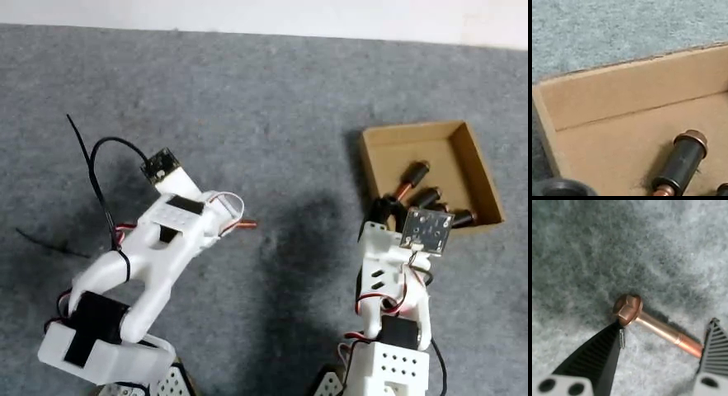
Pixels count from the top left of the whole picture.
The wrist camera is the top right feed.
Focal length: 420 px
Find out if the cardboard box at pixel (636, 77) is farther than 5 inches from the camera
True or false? true
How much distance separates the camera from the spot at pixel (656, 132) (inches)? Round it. Roughly 11 inches.
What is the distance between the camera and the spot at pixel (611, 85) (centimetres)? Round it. That's 26 centimetres.
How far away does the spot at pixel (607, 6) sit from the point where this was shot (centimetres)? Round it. Around 40 centimetres.
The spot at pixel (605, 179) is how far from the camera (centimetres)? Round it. 24 centimetres.
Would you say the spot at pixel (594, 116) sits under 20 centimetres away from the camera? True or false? false
